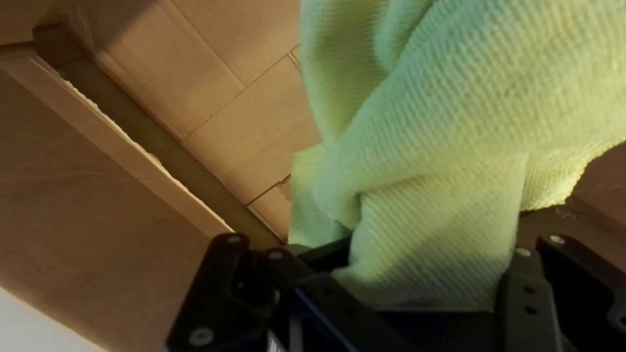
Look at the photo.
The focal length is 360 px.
Looking through the camera, the spot at pixel 363,214 is about 10.5 cm away.
Between the spot at pixel 27,202 and the spot at pixel 473,288, the one closer to the camera is the spot at pixel 473,288.
The distance between the lens and the spot at pixel 529,283 is 9.2 cm.
The distance between the lens and the spot at pixel 73,152 is 28.0 cm.
